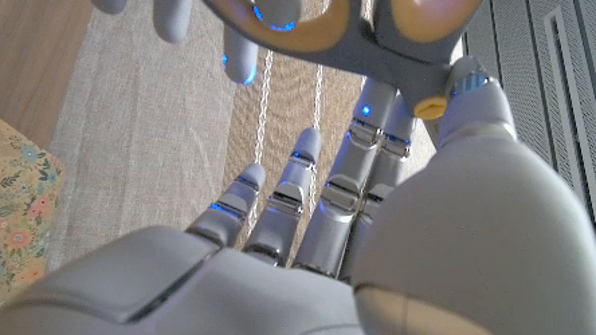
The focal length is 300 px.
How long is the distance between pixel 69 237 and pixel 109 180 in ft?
0.281

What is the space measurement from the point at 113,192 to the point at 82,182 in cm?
3.7

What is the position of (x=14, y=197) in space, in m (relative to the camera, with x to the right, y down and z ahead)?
(-0.297, 0.034, 0.383)

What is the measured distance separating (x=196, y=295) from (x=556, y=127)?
1545 mm

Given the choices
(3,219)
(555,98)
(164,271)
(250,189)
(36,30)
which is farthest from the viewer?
(555,98)

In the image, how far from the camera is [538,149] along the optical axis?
1158mm

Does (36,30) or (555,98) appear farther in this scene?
(555,98)

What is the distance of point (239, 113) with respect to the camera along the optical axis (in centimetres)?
58.6

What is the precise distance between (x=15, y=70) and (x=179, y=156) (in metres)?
0.192

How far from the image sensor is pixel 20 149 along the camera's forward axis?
391 mm

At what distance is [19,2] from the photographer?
39.3 cm

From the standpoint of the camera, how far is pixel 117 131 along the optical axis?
522 mm

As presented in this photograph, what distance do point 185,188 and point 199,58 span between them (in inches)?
8.83

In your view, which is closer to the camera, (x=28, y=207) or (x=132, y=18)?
(x=28, y=207)

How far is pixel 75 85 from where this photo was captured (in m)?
0.529

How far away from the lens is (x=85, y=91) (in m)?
0.529

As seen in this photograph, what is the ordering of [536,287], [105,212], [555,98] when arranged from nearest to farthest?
1. [536,287]
2. [105,212]
3. [555,98]

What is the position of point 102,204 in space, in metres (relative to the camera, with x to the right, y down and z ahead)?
(-0.271, 0.053, 0.486)

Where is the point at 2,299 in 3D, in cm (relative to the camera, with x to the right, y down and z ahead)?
(-28.4, 12.3, 34.5)

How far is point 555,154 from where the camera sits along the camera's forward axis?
1.091 meters

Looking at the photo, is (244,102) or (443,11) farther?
(244,102)

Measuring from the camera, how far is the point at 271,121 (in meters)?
0.598

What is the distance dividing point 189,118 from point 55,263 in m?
0.259
